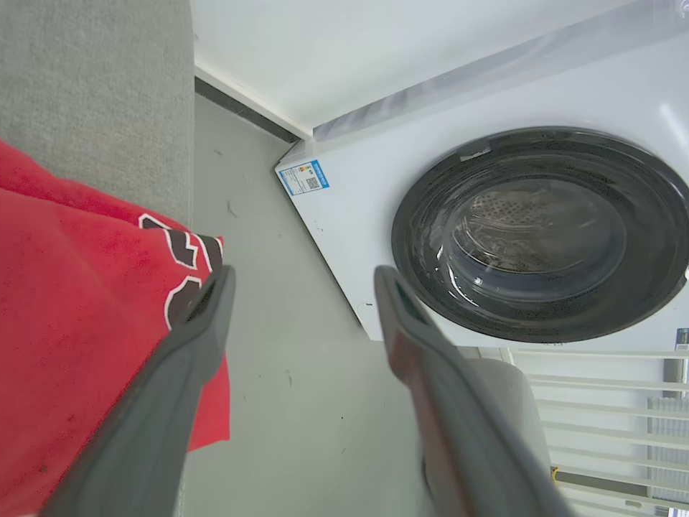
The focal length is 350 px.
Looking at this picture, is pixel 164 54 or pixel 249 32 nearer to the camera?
pixel 164 54

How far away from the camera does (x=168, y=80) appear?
0.199 metres

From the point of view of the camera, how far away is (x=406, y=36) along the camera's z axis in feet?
1.844

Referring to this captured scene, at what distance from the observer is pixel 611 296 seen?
60.9cm

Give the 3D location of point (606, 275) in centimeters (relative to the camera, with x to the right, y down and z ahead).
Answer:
(41.4, 2.7, 60.6)

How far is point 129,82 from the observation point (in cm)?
17.4

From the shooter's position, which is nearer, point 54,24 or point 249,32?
point 54,24

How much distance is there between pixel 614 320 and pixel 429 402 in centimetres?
68.8

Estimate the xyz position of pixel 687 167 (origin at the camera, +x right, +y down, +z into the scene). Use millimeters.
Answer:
(415, -110, 459)

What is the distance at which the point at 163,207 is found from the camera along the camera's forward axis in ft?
0.617

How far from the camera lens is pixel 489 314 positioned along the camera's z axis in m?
0.720

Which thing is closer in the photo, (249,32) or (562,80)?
(562,80)

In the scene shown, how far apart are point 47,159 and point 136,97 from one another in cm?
6.4

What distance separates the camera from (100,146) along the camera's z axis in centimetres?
15.6

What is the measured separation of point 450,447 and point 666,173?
1.867 feet

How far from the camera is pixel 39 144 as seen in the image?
0.132 meters

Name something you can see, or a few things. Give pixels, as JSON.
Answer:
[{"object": "floor", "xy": [264, 287]}, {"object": "washer", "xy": [547, 233]}]

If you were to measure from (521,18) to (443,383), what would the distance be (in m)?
0.633
